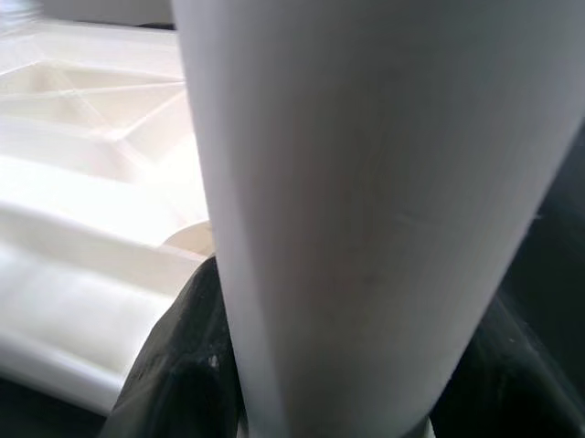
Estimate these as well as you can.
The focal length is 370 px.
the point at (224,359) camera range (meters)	0.058
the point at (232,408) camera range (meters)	0.060
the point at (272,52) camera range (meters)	0.041
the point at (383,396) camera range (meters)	0.055
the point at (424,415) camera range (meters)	0.061
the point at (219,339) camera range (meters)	0.058
